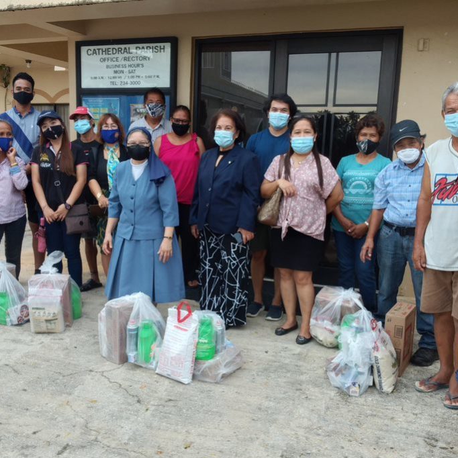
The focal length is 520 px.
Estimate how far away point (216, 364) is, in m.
3.57
